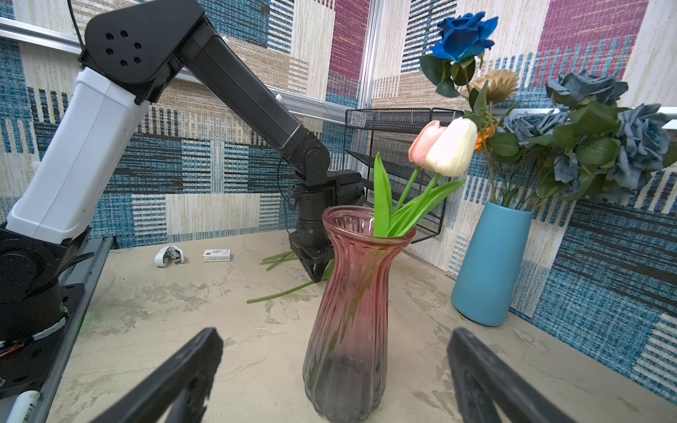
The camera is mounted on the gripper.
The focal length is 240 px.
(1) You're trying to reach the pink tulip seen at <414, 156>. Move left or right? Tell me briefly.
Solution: Hmm, right.
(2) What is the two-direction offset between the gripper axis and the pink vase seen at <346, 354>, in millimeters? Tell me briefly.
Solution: Move the gripper 15 mm right and 157 mm down.
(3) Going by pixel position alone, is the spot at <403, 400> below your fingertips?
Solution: Yes.
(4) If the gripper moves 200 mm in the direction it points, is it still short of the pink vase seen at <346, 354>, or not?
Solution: No
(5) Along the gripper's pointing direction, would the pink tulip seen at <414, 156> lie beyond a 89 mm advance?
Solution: Yes
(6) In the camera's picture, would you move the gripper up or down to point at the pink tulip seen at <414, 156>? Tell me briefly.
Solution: Up.
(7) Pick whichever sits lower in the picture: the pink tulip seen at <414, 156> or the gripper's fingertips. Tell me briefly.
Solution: The gripper's fingertips are lower in the picture.
